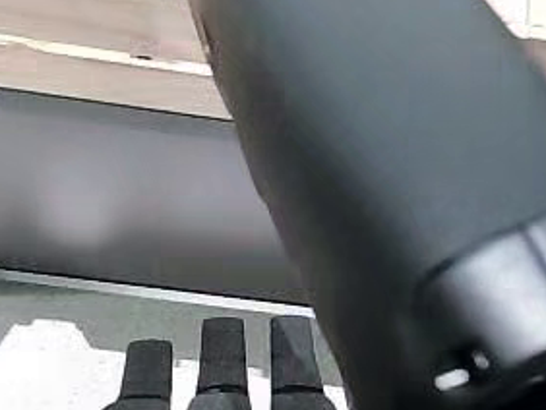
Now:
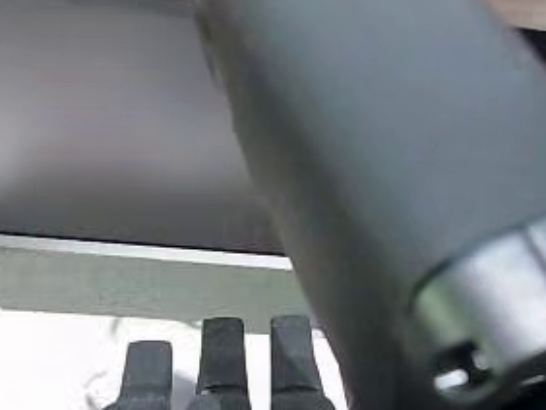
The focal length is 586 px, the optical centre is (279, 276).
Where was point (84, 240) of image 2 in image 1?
[165, 287]
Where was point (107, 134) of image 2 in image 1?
[198, 213]
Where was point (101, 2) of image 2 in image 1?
[209, 130]
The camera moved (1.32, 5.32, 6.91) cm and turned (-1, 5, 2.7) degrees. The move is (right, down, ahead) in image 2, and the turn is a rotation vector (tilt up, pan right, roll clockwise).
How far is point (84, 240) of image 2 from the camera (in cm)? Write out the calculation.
Match in image 1: (165, 287)
Lens distortion: small
Without the rotation = (165, 287) rotated by (1, -5, -2.7) degrees = (111, 284)
Disparity in y = 284 - 240 = 44 px
Pixels from centre = 284 - 276 = 8 px
Depth = (focal length · move down - pixels from centre · move ahead) / disparity = (586 · 5.32 - 8 · 6.91) / 44 = (3117.52 - 55.28) / 44 = 3062.24 / 44 = 69.6 cm
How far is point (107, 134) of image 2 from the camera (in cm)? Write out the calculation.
Match in image 1: (198, 213)
Lens distortion: small
Without the rotation = (198, 213) rotated by (1, -5, -2.7) degrees = (142, 207)
Disparity in y = 207 - 134 = 73 px
Pixels from centre = 207 - 276 = -69 px
Depth = (focal length · move down - pixels from centre · move ahead) / disparity = (586 · 5.32 - (-69) · 6.91) / 73 = (3117.52 - (-476.79)) / 73 = 3594.31 / 73 = 49.2 cm
